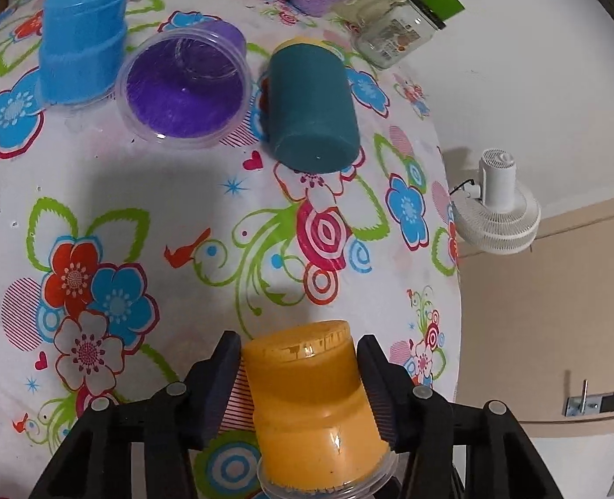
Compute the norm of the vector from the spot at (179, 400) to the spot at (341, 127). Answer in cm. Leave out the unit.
16.9
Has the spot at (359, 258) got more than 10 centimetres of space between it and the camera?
yes
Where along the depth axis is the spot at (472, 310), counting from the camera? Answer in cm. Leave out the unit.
106.3
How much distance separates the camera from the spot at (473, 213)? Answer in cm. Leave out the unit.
62.6
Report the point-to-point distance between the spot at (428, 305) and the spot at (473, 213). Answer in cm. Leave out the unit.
51.4
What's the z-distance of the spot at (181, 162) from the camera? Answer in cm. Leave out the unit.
14.8
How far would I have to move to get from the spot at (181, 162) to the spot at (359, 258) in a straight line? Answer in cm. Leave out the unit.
14.9
